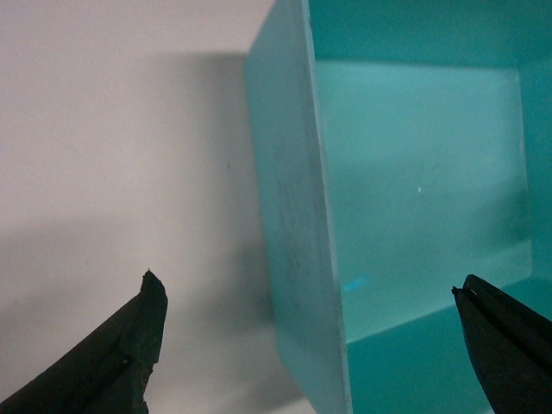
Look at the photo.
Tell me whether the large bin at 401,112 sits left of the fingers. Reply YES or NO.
NO
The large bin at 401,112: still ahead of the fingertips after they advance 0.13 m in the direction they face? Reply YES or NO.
YES
